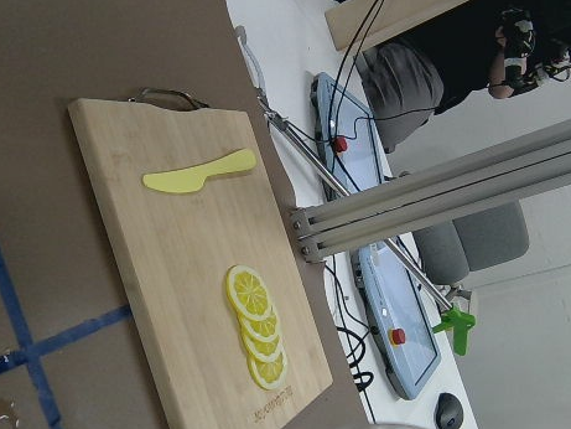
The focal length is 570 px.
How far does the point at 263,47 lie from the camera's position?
102.1cm

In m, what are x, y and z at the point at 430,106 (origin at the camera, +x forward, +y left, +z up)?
(1.561, -0.398, 0.298)

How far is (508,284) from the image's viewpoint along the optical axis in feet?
8.124

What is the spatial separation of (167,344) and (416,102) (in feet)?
3.935

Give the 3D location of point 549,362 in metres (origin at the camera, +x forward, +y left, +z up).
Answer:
(2.444, -1.169, -0.656)

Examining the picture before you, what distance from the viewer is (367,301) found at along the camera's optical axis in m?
1.028

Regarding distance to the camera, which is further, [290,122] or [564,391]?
[564,391]

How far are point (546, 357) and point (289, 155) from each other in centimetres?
200.5

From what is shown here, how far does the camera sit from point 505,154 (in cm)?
57.1

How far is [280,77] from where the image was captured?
1041 mm

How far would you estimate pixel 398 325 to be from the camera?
1072 millimetres

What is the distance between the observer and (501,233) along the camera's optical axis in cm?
208.9

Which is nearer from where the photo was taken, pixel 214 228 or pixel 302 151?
pixel 214 228

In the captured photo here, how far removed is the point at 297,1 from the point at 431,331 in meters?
0.749

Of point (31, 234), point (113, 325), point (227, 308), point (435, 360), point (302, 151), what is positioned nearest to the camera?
point (31, 234)

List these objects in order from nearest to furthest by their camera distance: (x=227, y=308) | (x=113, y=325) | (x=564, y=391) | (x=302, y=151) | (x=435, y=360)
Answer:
(x=113, y=325) → (x=227, y=308) → (x=302, y=151) → (x=435, y=360) → (x=564, y=391)

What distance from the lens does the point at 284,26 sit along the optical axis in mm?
1115

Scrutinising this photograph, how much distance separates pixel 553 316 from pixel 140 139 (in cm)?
235.0

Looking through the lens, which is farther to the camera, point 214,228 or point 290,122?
point 290,122

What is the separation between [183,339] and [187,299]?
0.115 feet

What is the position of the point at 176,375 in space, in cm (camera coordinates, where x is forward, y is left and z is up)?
(46.3, 8.7, -12.9)

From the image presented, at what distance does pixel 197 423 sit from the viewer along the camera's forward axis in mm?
465

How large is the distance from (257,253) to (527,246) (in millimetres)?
1765
